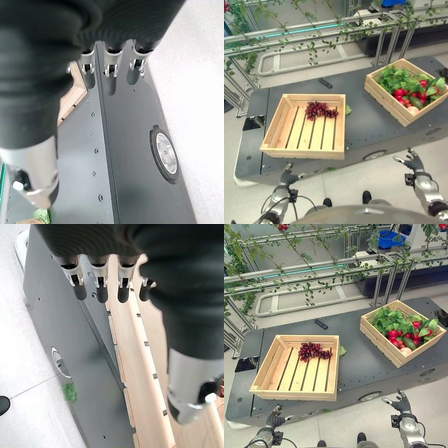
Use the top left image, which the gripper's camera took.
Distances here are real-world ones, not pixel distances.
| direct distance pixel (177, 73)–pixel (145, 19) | 62 centimetres. |
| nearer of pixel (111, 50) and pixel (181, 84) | Pixel (111, 50). |
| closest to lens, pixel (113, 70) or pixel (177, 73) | Pixel (113, 70). |
